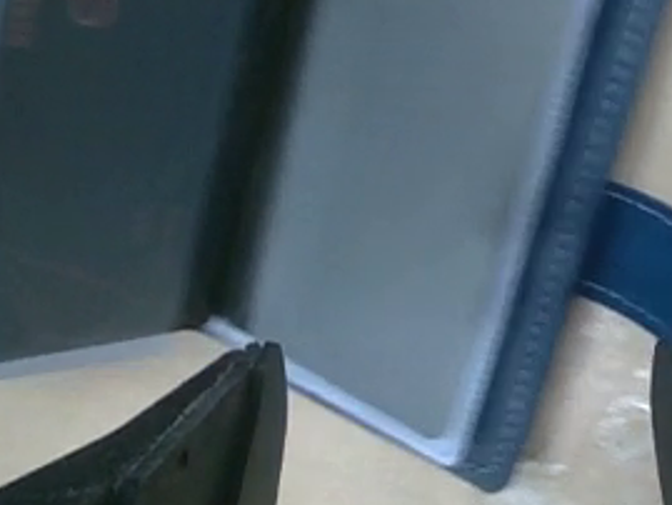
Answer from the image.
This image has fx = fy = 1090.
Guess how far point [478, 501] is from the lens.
213 mm
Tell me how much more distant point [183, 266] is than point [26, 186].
30 mm
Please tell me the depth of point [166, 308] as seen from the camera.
212 mm
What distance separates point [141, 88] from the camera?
184 mm
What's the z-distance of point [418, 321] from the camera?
199 mm
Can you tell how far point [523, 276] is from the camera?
186 mm
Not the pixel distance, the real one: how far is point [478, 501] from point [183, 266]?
72 mm
